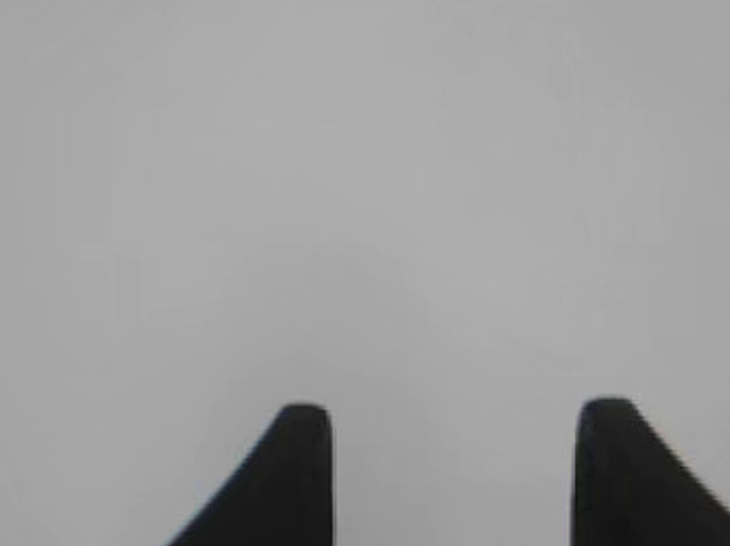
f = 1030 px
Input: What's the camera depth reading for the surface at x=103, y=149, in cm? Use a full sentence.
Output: Along the camera's viewing axis, the surface at x=103, y=149 is 57.9 cm out.
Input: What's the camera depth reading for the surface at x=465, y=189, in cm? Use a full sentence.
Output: Along the camera's viewing axis, the surface at x=465, y=189 is 51.7 cm out.
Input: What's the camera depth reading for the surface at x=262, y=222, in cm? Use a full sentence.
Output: Along the camera's viewing axis, the surface at x=262, y=222 is 52.3 cm out.
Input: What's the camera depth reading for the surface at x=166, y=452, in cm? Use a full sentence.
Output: Along the camera's viewing axis, the surface at x=166, y=452 is 44.5 cm out.
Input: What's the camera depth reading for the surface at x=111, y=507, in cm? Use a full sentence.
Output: Along the camera's viewing axis, the surface at x=111, y=507 is 43.3 cm out.
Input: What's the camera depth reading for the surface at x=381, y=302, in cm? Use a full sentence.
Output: Along the camera's viewing axis, the surface at x=381, y=302 is 47.9 cm out.
